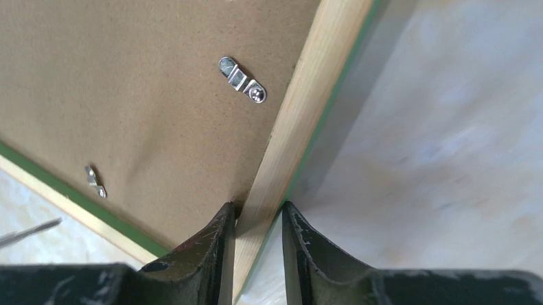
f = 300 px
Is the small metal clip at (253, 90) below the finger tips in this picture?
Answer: no
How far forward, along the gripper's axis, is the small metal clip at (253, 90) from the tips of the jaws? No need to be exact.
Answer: 1 inch
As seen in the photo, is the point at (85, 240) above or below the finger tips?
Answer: below
